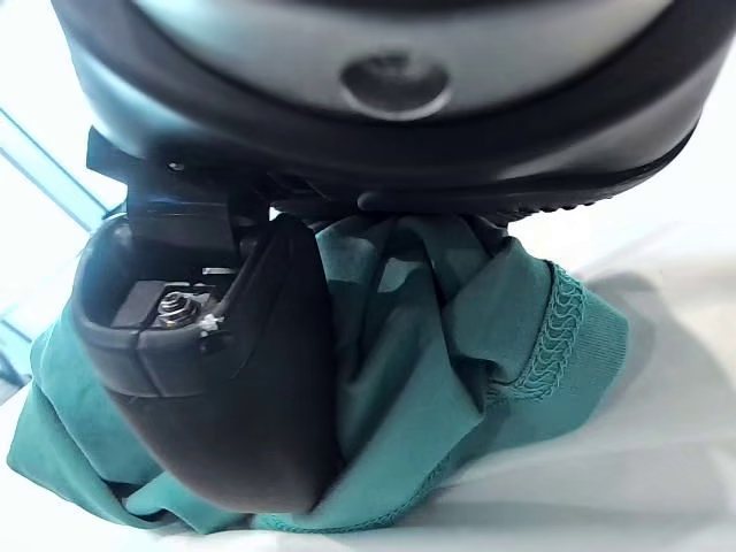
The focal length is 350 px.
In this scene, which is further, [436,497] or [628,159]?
[436,497]

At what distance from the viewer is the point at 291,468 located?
6.5cm

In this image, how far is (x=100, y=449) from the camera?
0.332 feet

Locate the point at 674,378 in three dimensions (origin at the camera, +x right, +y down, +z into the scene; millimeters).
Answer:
(104, 34, 120)

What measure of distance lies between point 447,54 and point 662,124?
4.1cm

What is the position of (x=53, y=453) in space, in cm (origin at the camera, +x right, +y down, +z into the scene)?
(-10.2, 5.4, 10.7)

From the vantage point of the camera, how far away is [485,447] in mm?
112

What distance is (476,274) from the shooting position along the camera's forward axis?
0.075 meters

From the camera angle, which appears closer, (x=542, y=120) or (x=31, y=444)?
(x=542, y=120)

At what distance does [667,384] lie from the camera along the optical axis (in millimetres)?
120

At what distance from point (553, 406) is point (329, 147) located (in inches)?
3.98

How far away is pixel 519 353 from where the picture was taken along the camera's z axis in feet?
0.272

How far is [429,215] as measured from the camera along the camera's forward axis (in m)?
0.079

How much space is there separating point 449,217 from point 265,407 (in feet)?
0.185

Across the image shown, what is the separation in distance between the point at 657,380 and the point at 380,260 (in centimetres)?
11.6

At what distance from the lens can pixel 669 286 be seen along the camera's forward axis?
13.6 cm

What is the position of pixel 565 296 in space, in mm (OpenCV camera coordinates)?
(43, 3, 78)

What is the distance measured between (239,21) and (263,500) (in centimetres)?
8.2

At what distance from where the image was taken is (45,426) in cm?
10.3

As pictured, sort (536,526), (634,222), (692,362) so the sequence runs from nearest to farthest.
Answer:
(536,526), (692,362), (634,222)

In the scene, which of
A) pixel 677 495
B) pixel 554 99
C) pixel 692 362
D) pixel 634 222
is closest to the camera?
pixel 554 99

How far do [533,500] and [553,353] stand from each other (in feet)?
0.153

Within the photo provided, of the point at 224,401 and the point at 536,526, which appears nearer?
the point at 224,401
